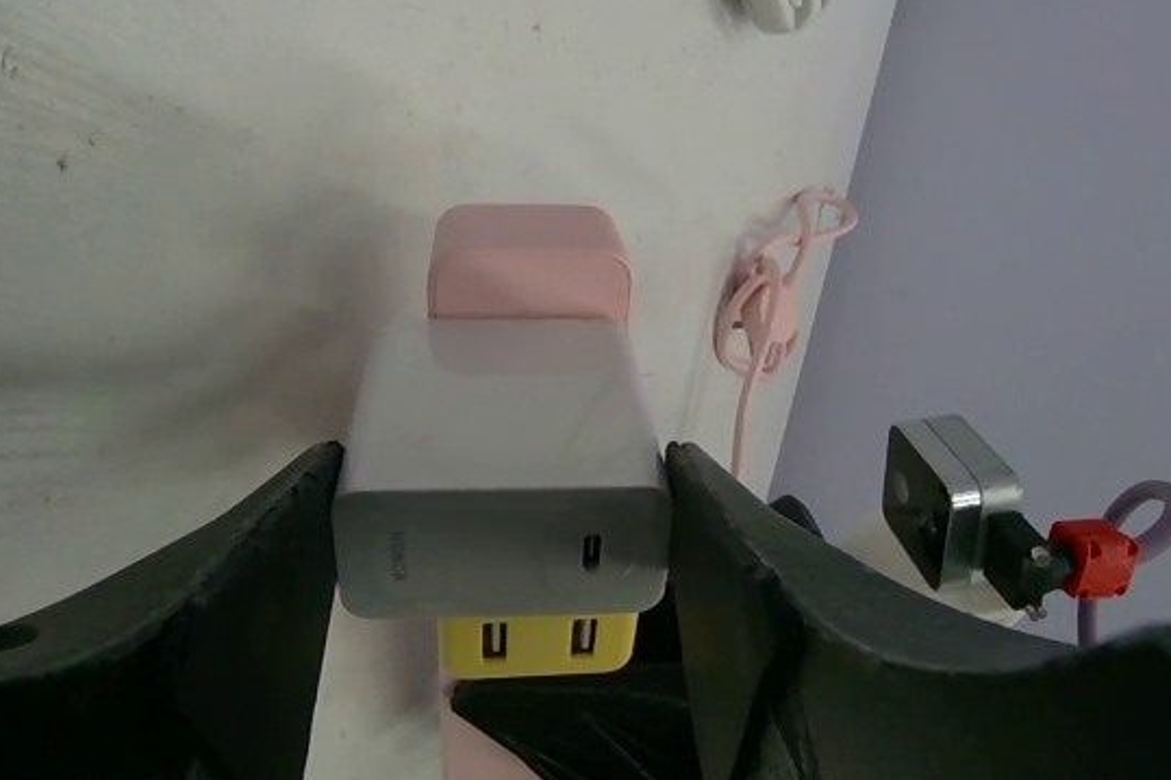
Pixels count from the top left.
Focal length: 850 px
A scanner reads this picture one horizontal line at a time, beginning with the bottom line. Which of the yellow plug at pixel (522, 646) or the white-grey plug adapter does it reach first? the yellow plug
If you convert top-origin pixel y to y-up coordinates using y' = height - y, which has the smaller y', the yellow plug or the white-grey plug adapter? the yellow plug
